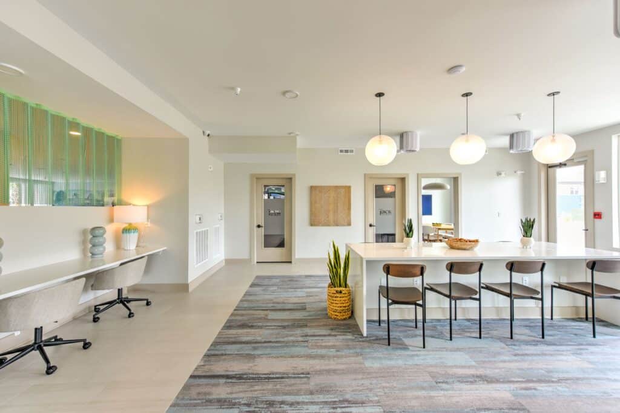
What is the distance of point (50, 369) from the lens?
2068 mm

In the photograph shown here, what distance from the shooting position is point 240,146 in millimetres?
4941

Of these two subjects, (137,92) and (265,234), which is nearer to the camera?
(137,92)

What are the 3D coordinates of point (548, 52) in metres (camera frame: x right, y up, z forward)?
(2.17, 1.40, 2.29)

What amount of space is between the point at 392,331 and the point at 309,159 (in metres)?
4.14

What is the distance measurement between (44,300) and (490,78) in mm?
4654

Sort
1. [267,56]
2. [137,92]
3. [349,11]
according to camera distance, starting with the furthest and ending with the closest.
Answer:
[137,92] → [267,56] → [349,11]

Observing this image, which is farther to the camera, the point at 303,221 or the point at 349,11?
the point at 303,221

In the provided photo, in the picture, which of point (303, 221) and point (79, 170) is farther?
point (303, 221)

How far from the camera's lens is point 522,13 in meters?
1.82

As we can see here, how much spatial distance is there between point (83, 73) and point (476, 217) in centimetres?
714

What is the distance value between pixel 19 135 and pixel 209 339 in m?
2.72

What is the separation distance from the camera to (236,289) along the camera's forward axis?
4219 millimetres

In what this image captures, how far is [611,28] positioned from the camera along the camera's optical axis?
1.99 meters

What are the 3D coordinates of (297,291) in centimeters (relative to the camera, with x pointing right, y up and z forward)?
(-20, -138, 411)

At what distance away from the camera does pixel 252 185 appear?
598cm

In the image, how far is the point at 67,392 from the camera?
187cm

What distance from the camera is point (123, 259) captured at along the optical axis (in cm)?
311

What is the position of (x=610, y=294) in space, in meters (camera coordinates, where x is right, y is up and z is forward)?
(3.04, -0.89, 2.54)

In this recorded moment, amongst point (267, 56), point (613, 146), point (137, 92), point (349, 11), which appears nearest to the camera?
point (349, 11)

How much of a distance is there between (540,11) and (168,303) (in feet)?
16.2

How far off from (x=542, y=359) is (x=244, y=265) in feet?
16.7

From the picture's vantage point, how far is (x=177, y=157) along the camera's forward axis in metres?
4.03
